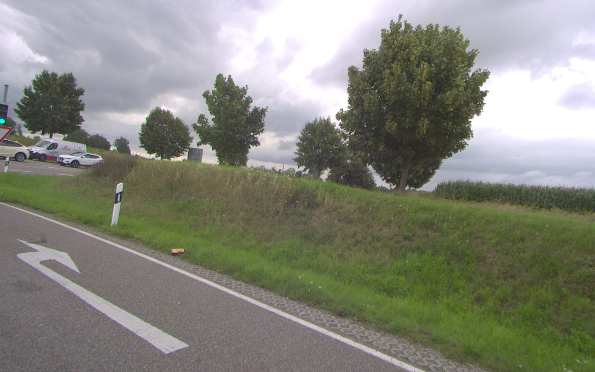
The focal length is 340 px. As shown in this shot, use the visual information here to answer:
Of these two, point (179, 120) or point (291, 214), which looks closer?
point (291, 214)

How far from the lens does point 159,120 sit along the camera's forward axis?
2381 inches

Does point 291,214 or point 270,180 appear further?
point 270,180

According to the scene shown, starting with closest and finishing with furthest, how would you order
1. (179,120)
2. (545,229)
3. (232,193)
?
(545,229)
(232,193)
(179,120)

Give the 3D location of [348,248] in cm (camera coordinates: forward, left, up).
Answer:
(749, -112, -131)

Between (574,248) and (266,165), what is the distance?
28.6ft

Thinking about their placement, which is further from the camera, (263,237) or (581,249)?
(263,237)

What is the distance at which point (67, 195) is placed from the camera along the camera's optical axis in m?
13.2

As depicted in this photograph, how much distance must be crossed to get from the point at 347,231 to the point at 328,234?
0.47m

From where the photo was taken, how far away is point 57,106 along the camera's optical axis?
154 ft

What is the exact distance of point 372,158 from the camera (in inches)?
747

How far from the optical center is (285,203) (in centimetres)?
978

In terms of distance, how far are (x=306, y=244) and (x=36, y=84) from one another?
52280 millimetres

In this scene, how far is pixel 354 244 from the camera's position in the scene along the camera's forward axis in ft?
24.8

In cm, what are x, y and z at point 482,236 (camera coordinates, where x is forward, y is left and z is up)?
(666, -360, -94)

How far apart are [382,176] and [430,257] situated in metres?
32.4

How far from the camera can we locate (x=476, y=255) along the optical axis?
245 inches

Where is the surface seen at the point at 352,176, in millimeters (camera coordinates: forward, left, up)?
(63781, -10280, 1679)

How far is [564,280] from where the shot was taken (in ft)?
17.6

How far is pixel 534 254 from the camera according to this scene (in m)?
5.91

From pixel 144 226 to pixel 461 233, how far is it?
7352mm

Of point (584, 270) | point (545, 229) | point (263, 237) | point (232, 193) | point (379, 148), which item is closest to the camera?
point (584, 270)

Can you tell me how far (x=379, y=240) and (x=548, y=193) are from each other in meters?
20.5
